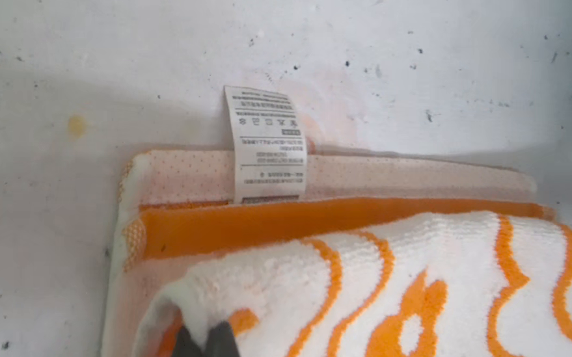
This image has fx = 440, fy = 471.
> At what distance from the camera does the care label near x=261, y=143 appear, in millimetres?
Looking through the camera, the care label near x=261, y=143 is about 160 mm away.
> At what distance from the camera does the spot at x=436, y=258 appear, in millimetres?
Looking through the camera, the spot at x=436, y=258 is about 179 mm away.
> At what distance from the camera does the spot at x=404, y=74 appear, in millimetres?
Looking through the camera, the spot at x=404, y=74 is about 220 mm away.
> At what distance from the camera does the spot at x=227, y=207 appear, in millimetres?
Looking through the camera, the spot at x=227, y=207 is about 150 mm away.
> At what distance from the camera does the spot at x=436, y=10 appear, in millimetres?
Looking through the camera, the spot at x=436, y=10 is about 236 mm away.
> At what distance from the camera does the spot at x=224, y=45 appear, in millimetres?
Looking through the camera, the spot at x=224, y=45 is about 159 mm away.
